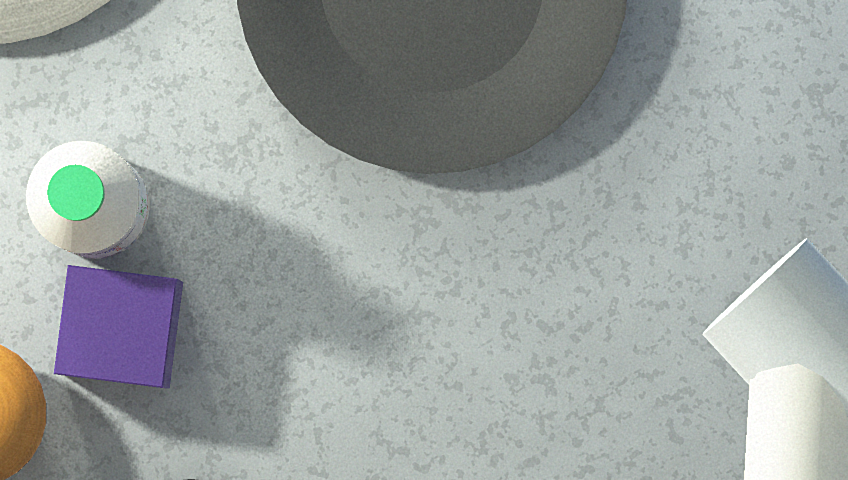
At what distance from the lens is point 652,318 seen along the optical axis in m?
2.259

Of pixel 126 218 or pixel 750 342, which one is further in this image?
pixel 126 218

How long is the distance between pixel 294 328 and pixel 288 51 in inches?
6.24

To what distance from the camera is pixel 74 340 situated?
2.196 meters

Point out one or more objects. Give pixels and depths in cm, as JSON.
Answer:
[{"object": "bottle", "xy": [87, 200], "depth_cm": 211.8}]

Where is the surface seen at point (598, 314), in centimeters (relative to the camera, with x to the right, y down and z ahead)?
(10.0, 4.3, 225.9)

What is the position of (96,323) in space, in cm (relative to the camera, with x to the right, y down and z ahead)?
(-18.2, 4.7, 219.7)

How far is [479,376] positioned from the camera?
88.88 inches

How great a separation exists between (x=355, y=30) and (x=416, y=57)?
38mm

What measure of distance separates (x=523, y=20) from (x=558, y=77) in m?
0.041

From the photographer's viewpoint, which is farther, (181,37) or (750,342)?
(181,37)

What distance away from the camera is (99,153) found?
215.4 centimetres

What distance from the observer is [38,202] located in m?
2.149

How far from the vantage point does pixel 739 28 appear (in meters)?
2.266

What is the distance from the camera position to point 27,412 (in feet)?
7.196

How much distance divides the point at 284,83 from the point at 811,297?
1.843 ft

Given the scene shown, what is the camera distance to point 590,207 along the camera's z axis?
226.2 cm
